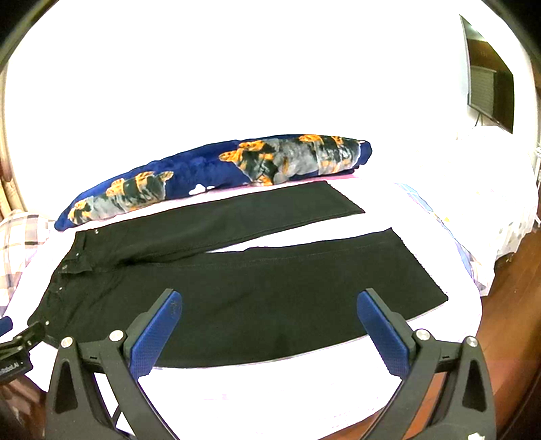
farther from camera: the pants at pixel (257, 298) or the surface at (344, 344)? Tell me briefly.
The pants at pixel (257, 298) is farther.

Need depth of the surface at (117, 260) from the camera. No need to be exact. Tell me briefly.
Estimated at 33 centimetres.

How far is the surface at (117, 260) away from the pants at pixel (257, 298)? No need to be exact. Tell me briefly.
They're about 29 centimetres apart.

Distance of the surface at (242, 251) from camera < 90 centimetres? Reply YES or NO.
YES.

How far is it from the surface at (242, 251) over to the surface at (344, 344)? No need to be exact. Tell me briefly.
Straight line: 22 centimetres.

